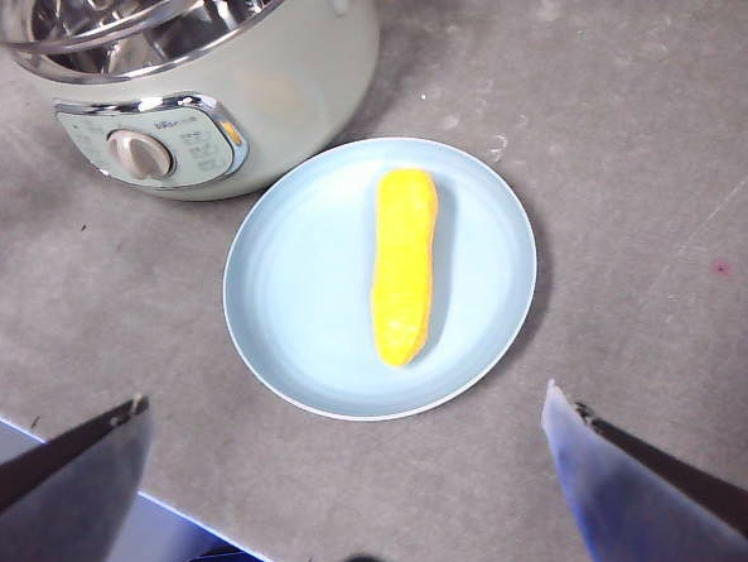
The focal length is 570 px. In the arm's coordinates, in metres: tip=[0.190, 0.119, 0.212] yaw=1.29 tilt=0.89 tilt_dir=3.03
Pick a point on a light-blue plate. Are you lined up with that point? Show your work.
Light-blue plate: pixel (298, 277)
Spot straight below the gripper: (426, 527)
Offset right in the image ≈ -0.079 m
Offset up in the image ≈ 0.161 m
Image right, in the arm's axes = (cos(yaw), sin(yaw)) = (cos(1.29), sin(1.29)) = (0.277, 0.961)
Image up, in the arm's axes = (-sin(yaw), cos(yaw)) = (-0.961, 0.277)
Move = offset right × image right + offset up × image up = -0.079 × (0.277, 0.961) + 0.161 × (-0.961, 0.277) = (-0.177, -0.031) m
Goal = tip + move = (0.190, 0.119) + (-0.177, -0.031) = (0.013, 0.088) m
Length of the move = √((-0.177)² + (-0.031)²) = 0.180 m
Lined up (within 0.02 m)? 0.180 ≥ 0.02, so no
